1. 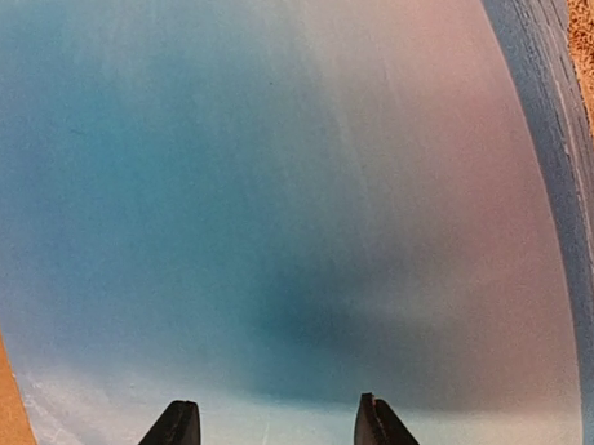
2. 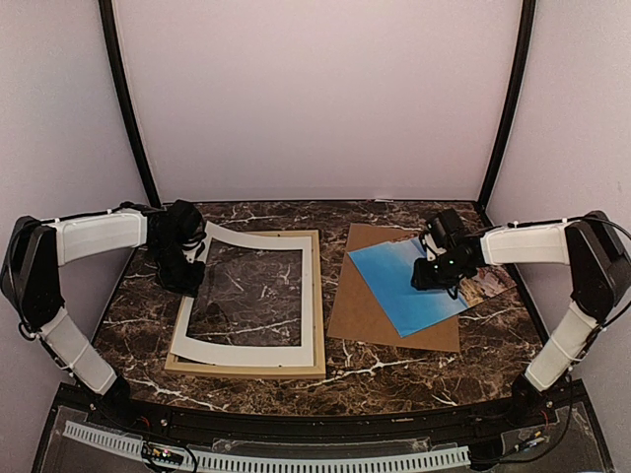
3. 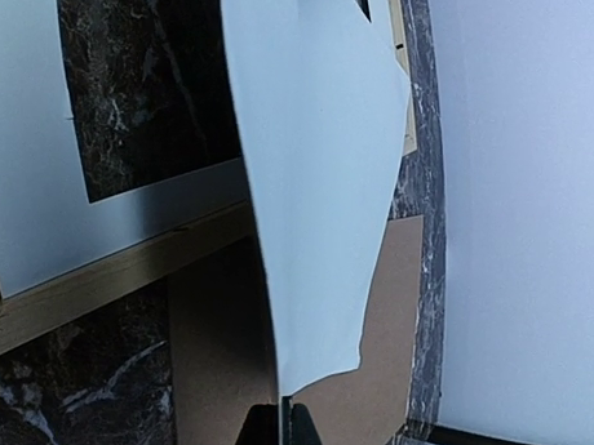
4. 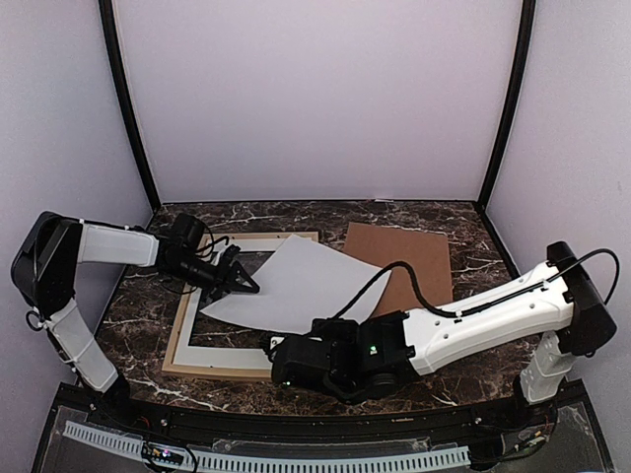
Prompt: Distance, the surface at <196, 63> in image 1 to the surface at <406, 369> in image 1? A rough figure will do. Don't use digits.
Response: Eleven centimetres.

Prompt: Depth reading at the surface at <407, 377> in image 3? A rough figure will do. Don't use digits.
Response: Fifty-eight centimetres.

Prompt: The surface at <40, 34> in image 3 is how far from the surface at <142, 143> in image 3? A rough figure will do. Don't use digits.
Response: Eight centimetres.

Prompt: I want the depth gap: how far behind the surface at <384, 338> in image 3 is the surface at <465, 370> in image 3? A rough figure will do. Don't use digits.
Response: Twenty-six centimetres.

